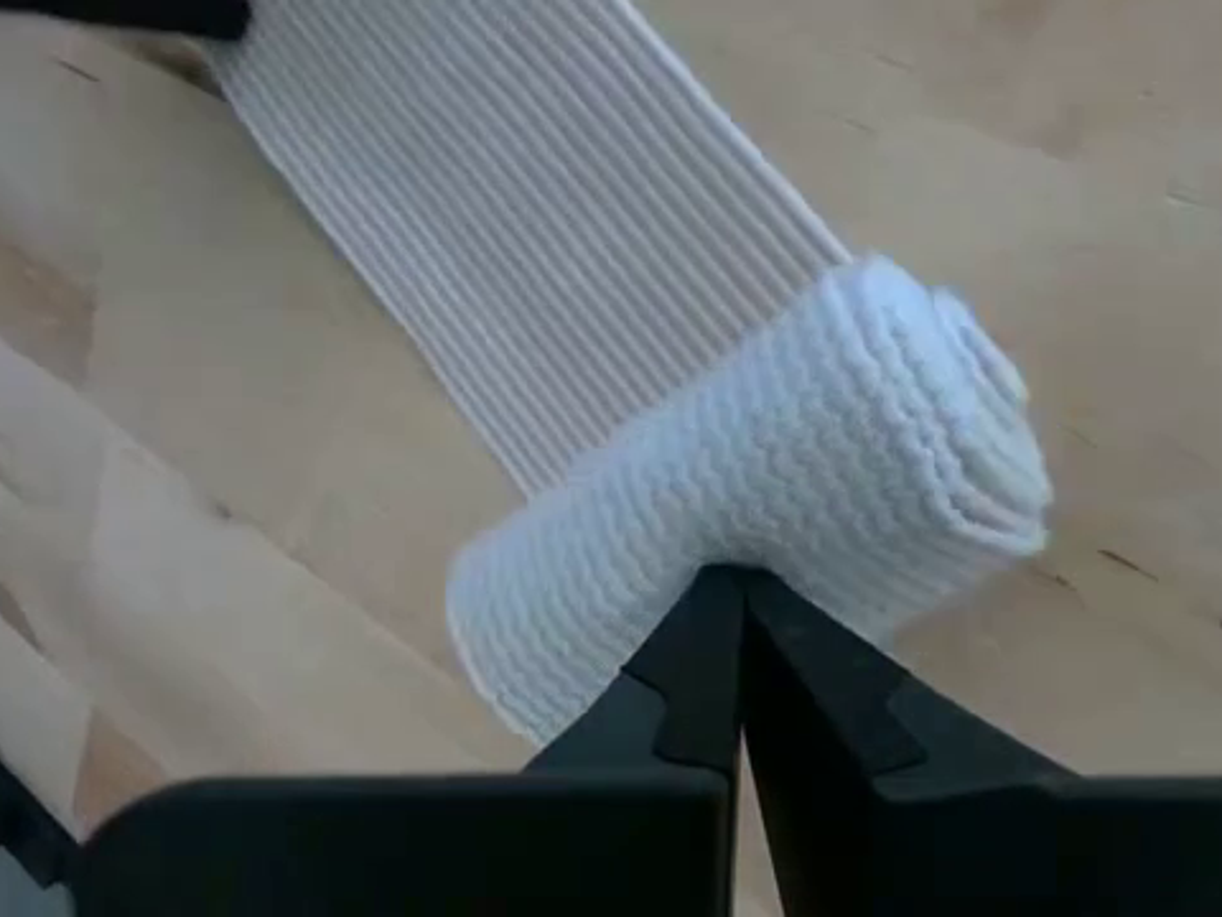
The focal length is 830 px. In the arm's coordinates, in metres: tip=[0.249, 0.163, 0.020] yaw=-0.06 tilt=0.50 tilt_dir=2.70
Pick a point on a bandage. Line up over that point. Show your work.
Bandage: pixel (815, 472)
Spot straight below the gripper: (811, 543)
Gap right in the picture ≈ 0.008 m
Gap up in the picture ≈ 0.019 m
Picture right, in the arm's axes = (cos(yaw), sin(yaw)) = (cos(-0.06), sin(-0.06)) = (0.998, -0.060)
Picture up, in the arm's axes = (-sin(yaw), cos(yaw)) = (0.060, 0.998)
Move = gap right × picture right + gap up × picture up = 0.008 × (0.998, -0.060) + 0.019 × (0.060, 0.998) = (0.009, 0.018) m
New position = tip + move = (0.249, 0.163) + (0.009, 0.018) = (0.258, 0.181) m
Length of the move = √(0.009² + 0.018²) = 0.02012 m
Lined up before the move (within 0.02 m)? 0.02012 ≥ 0.02, so no
